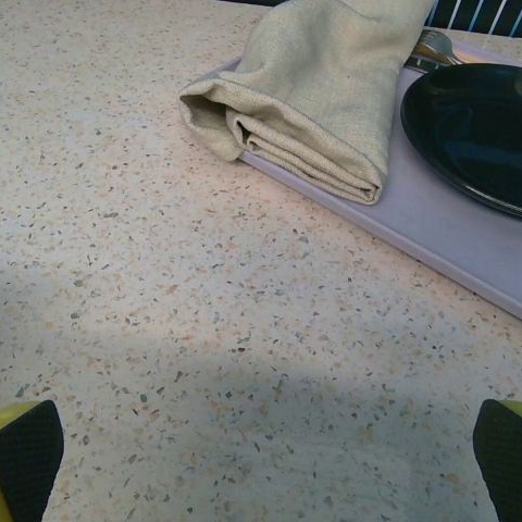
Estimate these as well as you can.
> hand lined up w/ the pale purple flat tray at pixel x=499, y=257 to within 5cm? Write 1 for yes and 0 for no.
0
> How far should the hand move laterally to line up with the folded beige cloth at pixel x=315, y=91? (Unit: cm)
right: 3.2cm
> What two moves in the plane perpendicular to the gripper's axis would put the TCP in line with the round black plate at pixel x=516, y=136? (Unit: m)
right: 0.156m and up: 0.028m
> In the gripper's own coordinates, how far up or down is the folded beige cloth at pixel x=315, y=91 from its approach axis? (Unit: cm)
up: 5.2cm
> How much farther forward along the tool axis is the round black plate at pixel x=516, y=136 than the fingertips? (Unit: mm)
204mm
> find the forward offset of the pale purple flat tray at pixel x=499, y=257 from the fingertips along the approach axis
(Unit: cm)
12.4cm
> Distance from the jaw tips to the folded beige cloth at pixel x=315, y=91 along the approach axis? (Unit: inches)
8.6in
